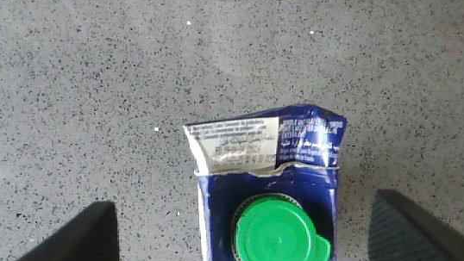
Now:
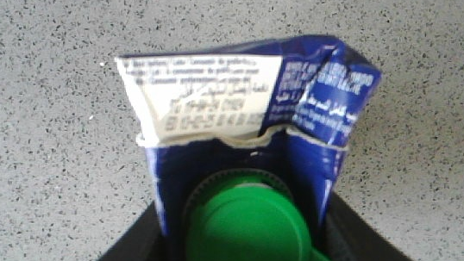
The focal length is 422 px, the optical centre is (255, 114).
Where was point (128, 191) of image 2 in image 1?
[172, 233]
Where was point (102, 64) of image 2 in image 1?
[156, 129]
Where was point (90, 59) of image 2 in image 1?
[148, 125]
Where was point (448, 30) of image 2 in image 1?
[441, 106]
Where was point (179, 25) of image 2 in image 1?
[218, 99]
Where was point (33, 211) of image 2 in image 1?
hidden
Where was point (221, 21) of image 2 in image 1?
[251, 97]
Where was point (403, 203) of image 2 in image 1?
hidden
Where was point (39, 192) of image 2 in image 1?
hidden
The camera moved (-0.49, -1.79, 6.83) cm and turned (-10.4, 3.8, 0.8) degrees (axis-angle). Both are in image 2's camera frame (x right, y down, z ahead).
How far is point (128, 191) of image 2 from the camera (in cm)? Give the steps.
In image 1: (172, 233)
Lens distortion: small
Corrected for the turn = (172, 233) rotated by (10.4, -3.8, -0.8) degrees = (147, 156)
Shift in y = 156 - 191 = -35 px
Pixels from centre = 156 - 114 = 42 px
Depth = (focal length · move down - pixels from centre · move ahead) / shift = (422 · (-1.79) - 42 · 6.83) / (-35) = (-755.38 - 286.86) / (-35) = -1042.24 / (-35) = 29.8 cm
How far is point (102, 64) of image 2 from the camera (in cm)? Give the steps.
In image 1: (156, 129)
Lens distortion: small
Corrected for the turn = (156, 129) rotated by (10.4, -3.8, -0.8) degrees = (124, 53)
Shift in x = 124 - 102 = 22 px
Pixels from centre = 124 - 255 = -131 px
Depth = (focal length · move right - pixels from centre · move ahead) / shift = (422 · (-0.49) - (-131) · 6.83) / 22 = (-206.78 - (-894.73)) / 22 = 687.95 / 22 = 31.3 cm
